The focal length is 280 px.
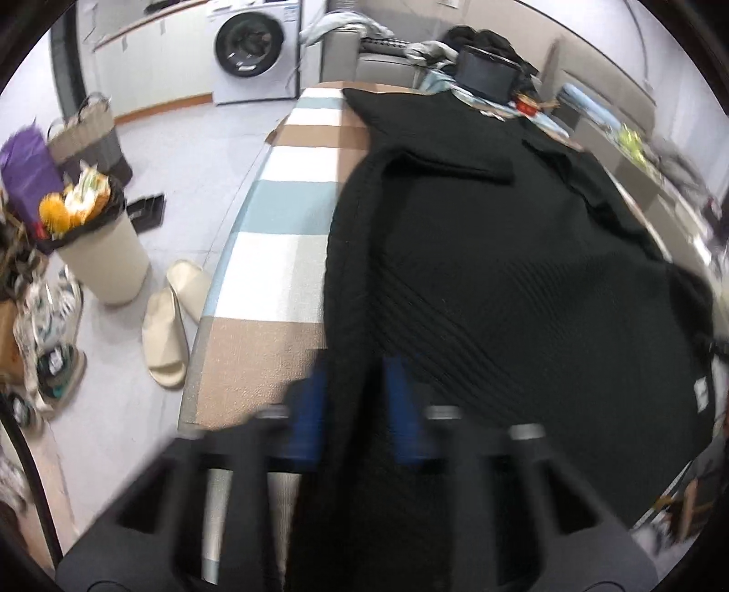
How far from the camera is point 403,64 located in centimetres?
137.1

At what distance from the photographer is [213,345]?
14.2 centimetres

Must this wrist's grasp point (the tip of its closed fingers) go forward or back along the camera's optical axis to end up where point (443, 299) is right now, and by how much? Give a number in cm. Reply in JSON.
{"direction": "forward", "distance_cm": 6.0}

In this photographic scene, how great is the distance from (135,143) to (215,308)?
233.3 centimetres

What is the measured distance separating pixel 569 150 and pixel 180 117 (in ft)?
8.31

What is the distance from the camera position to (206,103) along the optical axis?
1828 millimetres

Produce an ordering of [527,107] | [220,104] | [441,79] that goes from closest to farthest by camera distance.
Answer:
[527,107] < [441,79] < [220,104]

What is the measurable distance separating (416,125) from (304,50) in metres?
1.92

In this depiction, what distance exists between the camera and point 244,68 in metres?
1.52

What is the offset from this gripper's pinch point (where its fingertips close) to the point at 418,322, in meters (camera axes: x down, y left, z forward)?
(-0.013, -0.041, 0.046)

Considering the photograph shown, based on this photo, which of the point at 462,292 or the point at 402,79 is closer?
the point at 462,292

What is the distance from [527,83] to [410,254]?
178.8 centimetres

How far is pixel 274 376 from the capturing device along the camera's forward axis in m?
0.14

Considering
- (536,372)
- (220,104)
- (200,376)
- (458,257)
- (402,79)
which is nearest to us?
(200,376)

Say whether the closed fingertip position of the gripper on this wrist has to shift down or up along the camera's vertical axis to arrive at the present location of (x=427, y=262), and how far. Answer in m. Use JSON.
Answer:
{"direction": "up", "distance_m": 0.054}

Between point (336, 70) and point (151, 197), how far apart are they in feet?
4.55

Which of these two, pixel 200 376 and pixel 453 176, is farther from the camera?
pixel 453 176

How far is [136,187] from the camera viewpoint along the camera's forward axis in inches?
44.57

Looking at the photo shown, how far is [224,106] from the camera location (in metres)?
1.78

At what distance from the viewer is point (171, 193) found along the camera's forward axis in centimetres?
109.7

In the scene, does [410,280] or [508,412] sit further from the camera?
[410,280]

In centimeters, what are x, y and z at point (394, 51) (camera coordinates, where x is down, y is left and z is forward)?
(-159.5, -27.4, 140.1)

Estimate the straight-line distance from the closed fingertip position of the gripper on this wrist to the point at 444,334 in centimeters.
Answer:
7.4

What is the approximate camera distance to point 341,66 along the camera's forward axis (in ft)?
4.72

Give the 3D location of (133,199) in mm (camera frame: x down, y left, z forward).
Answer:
(-456, 1129, 1073)

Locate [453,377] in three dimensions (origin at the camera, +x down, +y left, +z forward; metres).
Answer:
(0.054, -0.061, 0.160)

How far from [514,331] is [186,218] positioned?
119.1cm
